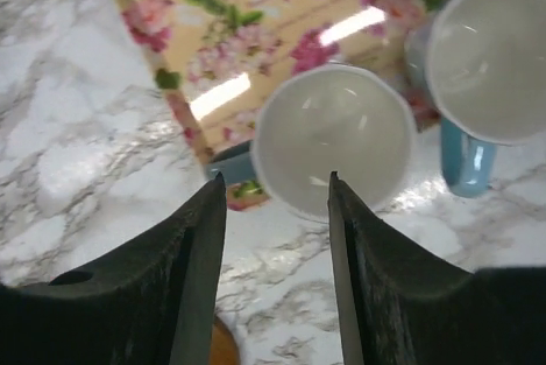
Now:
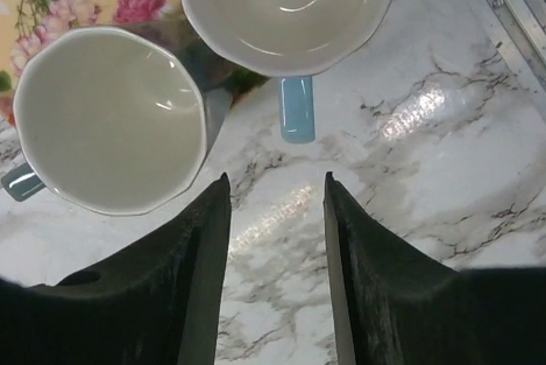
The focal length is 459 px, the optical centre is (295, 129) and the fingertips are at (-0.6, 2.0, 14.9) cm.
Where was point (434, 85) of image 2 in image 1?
[543, 176]
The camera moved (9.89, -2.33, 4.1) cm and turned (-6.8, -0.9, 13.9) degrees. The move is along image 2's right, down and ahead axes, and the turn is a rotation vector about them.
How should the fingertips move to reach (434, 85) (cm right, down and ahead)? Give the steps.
In image 1: (543, 176)
Lens distortion: small
Without the rotation = (543, 176) rotated by (6.8, 0.9, -13.9) degrees = (550, 60)
Shift in x = 550 - 434 = 116 px
Pixels from centre = 550 - 295 = 255 px
Depth = (focal length * move right - pixels from centre * move ahead) / shift = (459 * 9.89 - 255 * 4.1) / 116 = (4539.51 - 1045.5) / 116 = 3494.01 / 116 = 30.1 cm
Right of the camera = (x - centre x) * depth / focal length = (434 - 295) * 30.1 / 459 = 9.1 cm
Down from the camera = (y - centre y) * depth / focal length = (85 - 129) * 30.1 / 459 = -2.9 cm
Offset = (right, down, depth) - fingertips = (9.1, -2.9, 30.1) - (-0.6, 2.0, 14.9) = (9.7, -4.9, 15.2) cm
Would closing now pinch that exact spot? no
